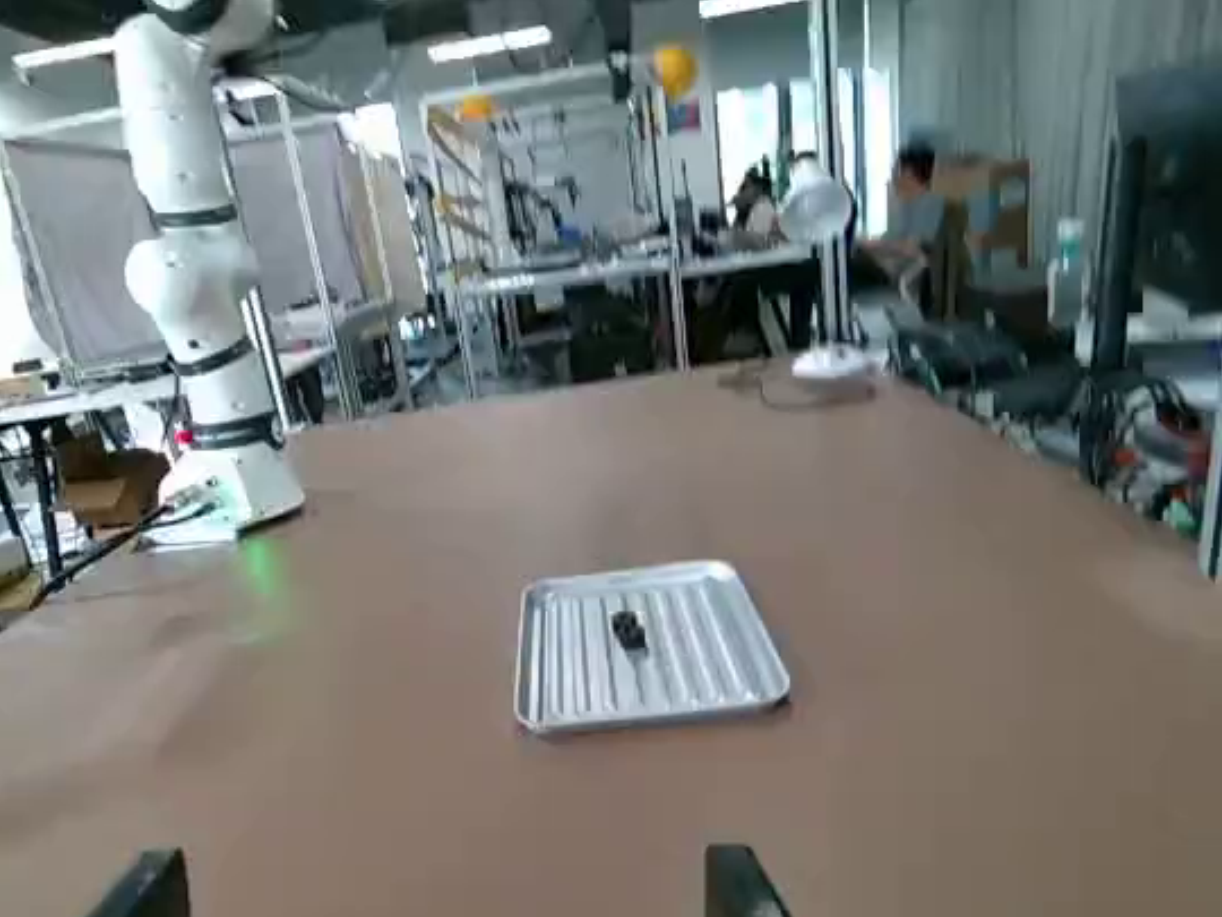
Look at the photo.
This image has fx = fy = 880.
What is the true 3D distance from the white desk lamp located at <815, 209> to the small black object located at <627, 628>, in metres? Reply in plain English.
The distance is about 0.997 m.

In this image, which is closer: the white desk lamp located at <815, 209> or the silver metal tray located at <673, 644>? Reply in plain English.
The silver metal tray is in front.

